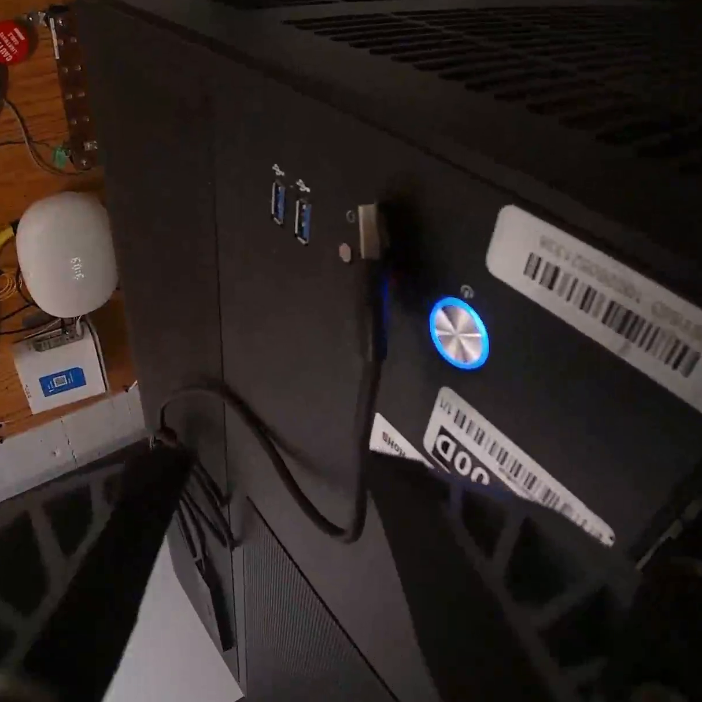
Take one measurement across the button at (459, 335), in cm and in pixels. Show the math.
Real size ≈ 1.8 cm
Endpoints: (440, 299), (477, 367)
Size in pixels = √((477 - 440)² + (367 - 299)²) = 77 px
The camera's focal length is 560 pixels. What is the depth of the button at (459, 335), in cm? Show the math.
Distance from the camera = focal length × real size / size in pixels = 560 × 1.8 / 77 = 13.1 cm
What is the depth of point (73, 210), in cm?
115.2
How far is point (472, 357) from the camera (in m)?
0.13
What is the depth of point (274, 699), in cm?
44.6
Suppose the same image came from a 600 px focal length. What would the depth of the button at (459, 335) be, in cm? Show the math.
Distance from the camera = focal length × real size / size in pixels = 600 × 1.8 / 77 = 14.0 cm
